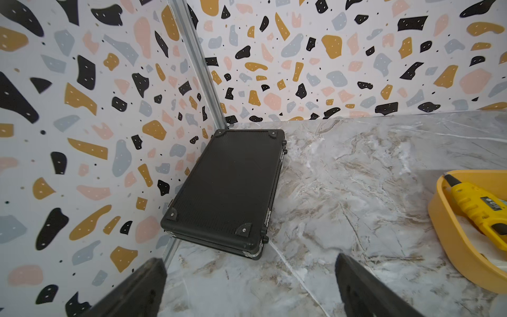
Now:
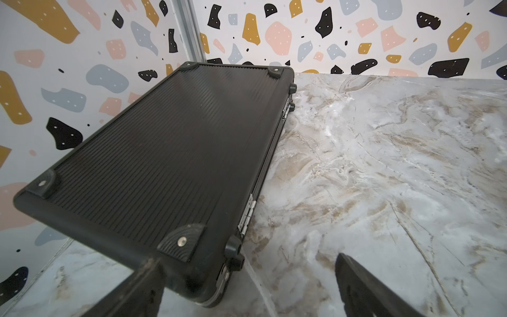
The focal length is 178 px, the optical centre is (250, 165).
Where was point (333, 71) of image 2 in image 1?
[312, 116]
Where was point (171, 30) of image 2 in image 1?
[203, 107]
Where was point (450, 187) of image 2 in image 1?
[372, 191]
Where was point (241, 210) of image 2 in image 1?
[264, 215]
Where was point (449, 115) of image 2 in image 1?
[380, 145]
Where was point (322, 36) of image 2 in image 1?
[301, 98]
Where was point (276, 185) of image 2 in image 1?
[280, 201]
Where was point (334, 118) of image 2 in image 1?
[312, 154]
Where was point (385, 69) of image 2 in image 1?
[346, 112]
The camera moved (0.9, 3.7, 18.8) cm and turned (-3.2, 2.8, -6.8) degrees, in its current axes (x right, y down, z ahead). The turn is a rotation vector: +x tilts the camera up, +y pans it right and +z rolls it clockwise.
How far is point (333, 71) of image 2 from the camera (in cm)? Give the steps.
In image 1: (312, 116)
Lens distortion: small, but non-square pixels can throw off triangulation
Depth by eye ≈ 39.6 cm
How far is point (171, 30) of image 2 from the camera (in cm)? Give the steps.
In image 1: (203, 107)
Lens distortion: small, but non-square pixels can throw off triangulation
Depth by eye ≈ 36.6 cm
